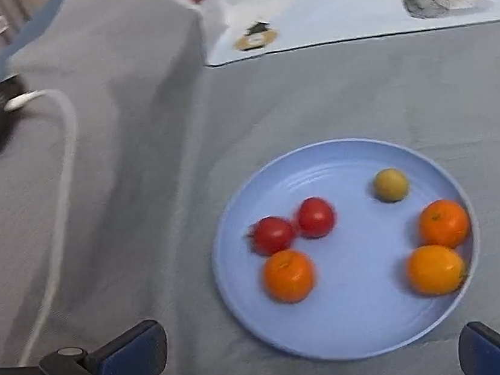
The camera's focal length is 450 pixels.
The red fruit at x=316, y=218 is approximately 31 mm in width.
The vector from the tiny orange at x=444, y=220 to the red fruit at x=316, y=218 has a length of 97 mm.
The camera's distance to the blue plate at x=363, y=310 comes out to 314 mm.
